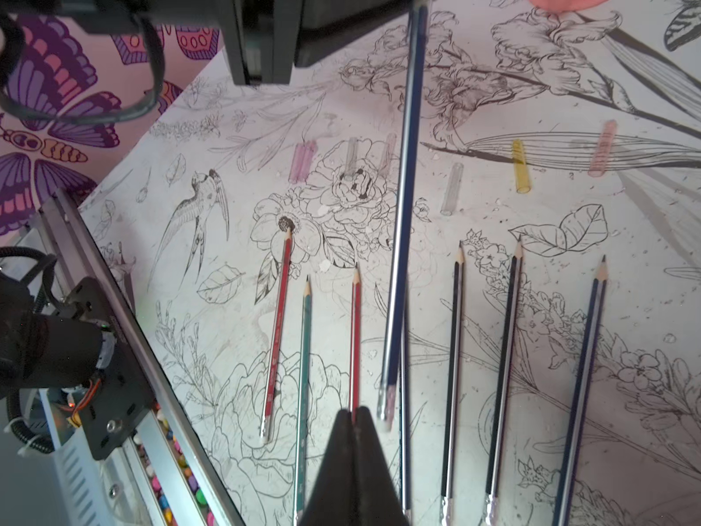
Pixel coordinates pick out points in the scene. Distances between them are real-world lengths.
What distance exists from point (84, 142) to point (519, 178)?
0.624 metres

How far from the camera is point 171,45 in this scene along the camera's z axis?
0.475 m

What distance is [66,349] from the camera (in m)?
0.280

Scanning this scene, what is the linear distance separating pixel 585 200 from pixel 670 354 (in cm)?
10.9

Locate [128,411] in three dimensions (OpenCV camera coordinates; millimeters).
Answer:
(-212, 133, 285)

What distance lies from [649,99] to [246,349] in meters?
0.398

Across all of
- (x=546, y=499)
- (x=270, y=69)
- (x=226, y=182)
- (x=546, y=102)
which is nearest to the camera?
(x=270, y=69)

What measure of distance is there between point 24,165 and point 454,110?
24.13 inches

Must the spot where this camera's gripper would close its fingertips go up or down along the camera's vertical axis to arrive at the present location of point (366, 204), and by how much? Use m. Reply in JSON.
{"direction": "up", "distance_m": 0.103}

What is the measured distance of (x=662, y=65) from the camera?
244 millimetres

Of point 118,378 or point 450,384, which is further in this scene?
point 118,378

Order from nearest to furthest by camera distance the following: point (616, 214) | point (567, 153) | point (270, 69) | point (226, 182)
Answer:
point (270, 69), point (616, 214), point (567, 153), point (226, 182)

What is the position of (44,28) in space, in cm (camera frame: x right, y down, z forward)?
(-40.2, -28.7, 38.4)

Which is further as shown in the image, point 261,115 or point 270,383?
point 261,115

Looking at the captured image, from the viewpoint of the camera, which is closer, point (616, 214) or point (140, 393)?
point (616, 214)

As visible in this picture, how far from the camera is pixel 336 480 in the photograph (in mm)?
67

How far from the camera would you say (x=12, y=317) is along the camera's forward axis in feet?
0.800

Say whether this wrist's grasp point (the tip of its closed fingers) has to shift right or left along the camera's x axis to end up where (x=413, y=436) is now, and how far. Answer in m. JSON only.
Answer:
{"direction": "right", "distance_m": 0.045}

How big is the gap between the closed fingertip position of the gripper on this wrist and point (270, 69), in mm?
139

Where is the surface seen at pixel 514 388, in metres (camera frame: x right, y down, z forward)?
(0.113, 0.080, 0.204)

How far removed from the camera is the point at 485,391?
20.8 cm

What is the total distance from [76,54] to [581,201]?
0.642m

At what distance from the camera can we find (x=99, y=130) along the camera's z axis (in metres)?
0.478

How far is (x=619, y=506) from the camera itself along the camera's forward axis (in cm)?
17.0

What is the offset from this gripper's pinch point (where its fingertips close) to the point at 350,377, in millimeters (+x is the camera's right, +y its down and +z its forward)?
(-1, 35, 141)

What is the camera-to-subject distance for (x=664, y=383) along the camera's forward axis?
0.594 ft

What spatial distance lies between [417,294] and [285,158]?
0.707ft
